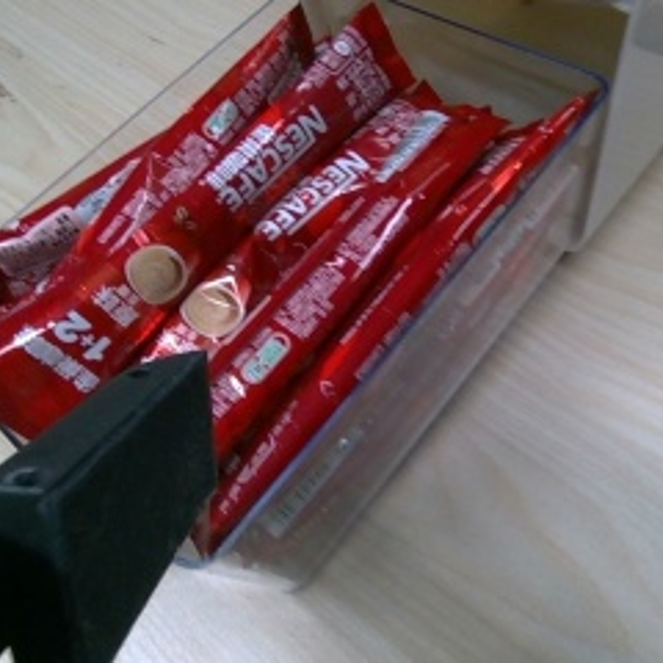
[request] The red sachet seen at (443, 244) length?
[reply] 133 millimetres.
[request] How far is the red sachet seen at (443, 244) from where the picture was taken?
[reply] 147 millimetres.
